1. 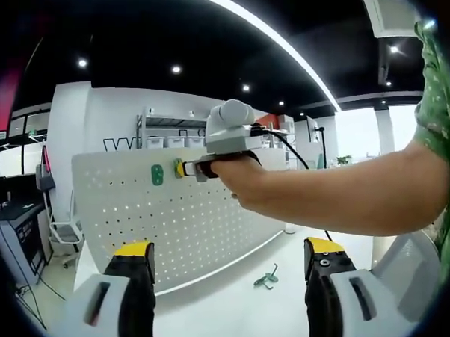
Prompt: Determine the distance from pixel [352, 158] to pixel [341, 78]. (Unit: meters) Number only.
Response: 2.07

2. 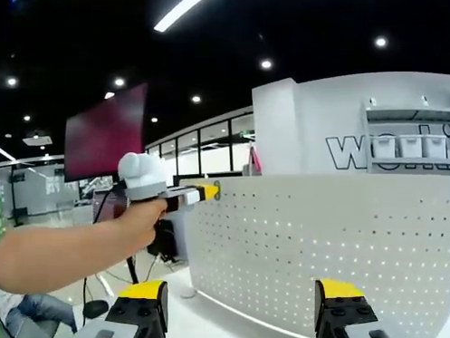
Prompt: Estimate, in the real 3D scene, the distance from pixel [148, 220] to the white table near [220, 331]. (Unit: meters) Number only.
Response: 0.33

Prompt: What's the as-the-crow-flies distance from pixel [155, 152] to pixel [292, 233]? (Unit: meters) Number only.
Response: 6.76

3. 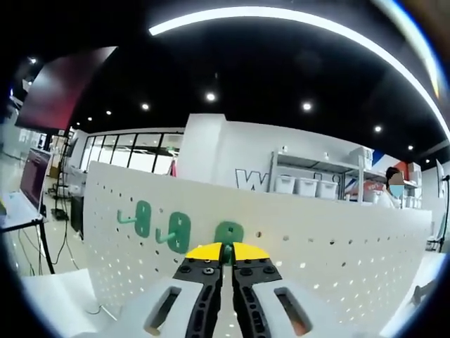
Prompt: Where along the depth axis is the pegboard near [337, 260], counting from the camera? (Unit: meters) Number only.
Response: 0.10

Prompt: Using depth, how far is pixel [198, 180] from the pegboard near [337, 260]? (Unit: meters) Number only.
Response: 2.41

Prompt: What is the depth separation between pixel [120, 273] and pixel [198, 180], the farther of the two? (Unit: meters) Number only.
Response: 2.29

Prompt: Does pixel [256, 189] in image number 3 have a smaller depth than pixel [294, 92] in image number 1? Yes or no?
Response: yes

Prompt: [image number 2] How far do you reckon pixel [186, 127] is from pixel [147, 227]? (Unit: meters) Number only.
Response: 5.34

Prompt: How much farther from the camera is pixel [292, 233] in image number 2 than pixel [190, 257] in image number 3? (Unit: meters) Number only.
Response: 0.23

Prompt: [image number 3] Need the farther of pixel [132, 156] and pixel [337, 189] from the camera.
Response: pixel [132, 156]

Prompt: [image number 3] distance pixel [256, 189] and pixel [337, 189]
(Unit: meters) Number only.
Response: 1.59

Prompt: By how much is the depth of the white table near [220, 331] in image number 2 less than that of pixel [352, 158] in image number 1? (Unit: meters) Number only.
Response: 2.66

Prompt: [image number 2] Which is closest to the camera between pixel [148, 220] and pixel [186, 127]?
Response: pixel [148, 220]

